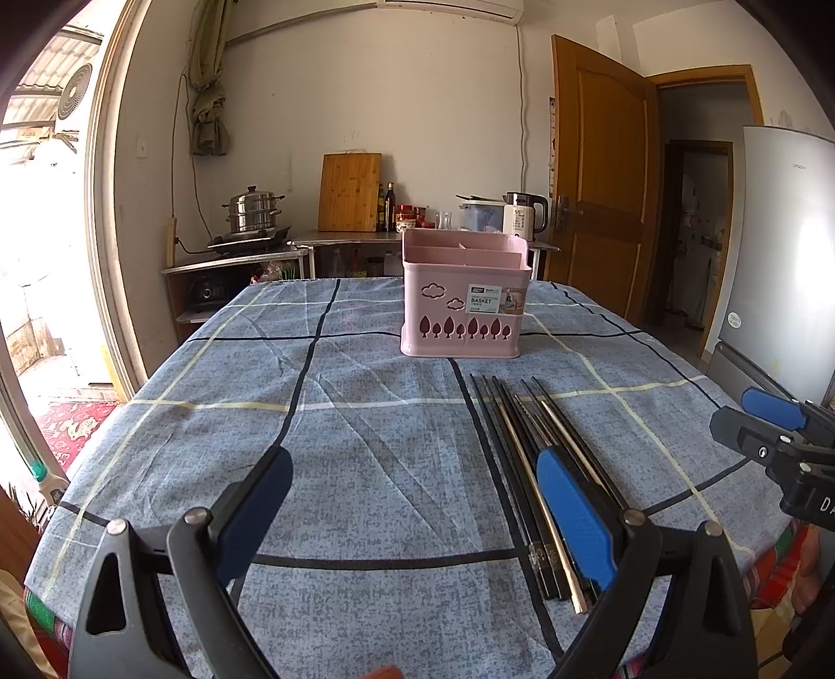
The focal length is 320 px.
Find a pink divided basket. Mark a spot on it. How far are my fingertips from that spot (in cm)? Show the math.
Where the fingertips would meet: pixel (412, 443), depth: about 13.1 cm
Pink divided basket: pixel (463, 298), depth: about 34.9 cm
Ahead = object depth - fingertip depth = 34.9 - 13.1 = 21.8 cm
Right of the fingertips: about 5.6 cm
Down from the fingertips: about -10.2 cm
Distance = sqrt(ahead^2 + right^2 + down^2) = sqrt(21.8^2 + 5.6^2 + (-10.2)^2) = 24.7 cm
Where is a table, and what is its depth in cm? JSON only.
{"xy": [313, 418], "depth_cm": 26.3}
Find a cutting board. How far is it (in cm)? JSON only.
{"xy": [349, 192], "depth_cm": 147.6}
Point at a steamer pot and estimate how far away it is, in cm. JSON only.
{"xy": [254, 212], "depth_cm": 121.2}
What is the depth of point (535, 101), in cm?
133.8
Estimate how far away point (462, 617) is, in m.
0.121
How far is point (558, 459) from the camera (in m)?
0.096
